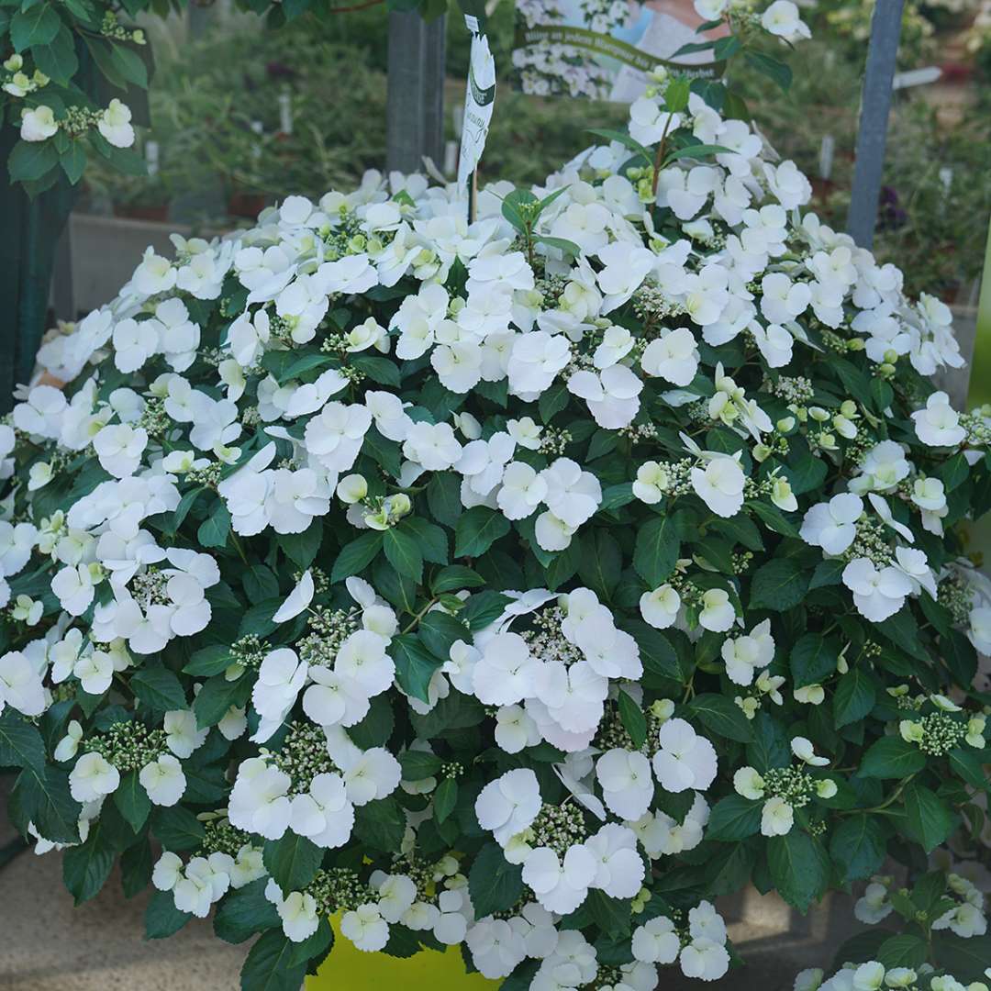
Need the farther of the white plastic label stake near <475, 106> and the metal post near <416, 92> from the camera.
the metal post
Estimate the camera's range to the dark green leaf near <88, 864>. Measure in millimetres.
about 1410 mm
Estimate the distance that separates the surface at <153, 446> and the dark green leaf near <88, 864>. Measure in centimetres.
about 33.0 cm
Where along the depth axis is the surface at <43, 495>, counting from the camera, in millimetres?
about 1553 mm
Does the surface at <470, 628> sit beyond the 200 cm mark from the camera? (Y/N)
N
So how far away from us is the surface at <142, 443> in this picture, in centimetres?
about 146.8 cm
